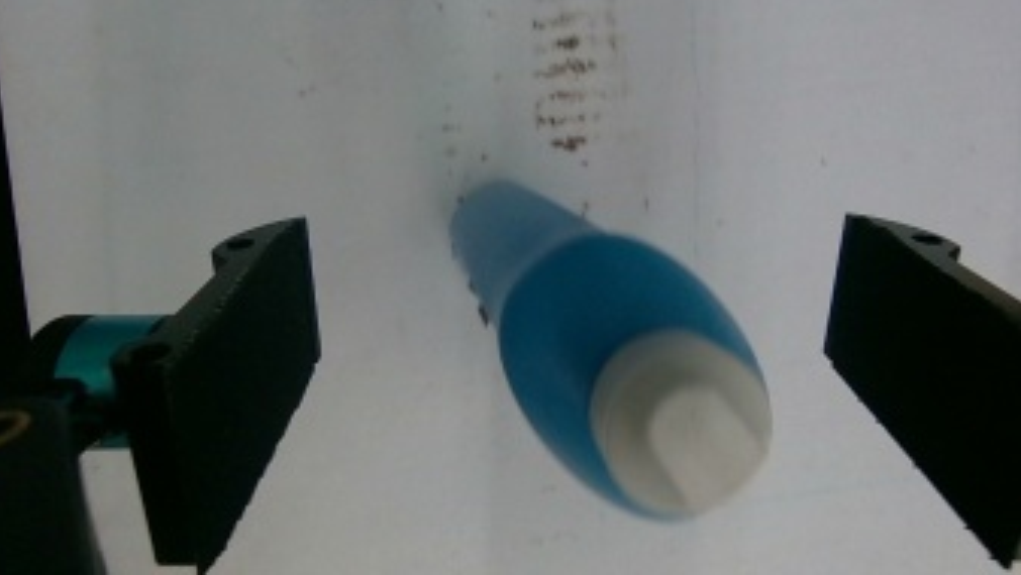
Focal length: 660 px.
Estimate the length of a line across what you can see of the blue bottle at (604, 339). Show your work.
Real size: about 4.7 cm
Edges: (523, 405), (688, 273)
Apparent size = sqrt((688 - 523)^2 + (405 - 273)^2) = 211 px
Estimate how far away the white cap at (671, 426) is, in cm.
11.6
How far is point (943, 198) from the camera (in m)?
0.334
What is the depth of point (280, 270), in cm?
9.4
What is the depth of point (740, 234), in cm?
32.0
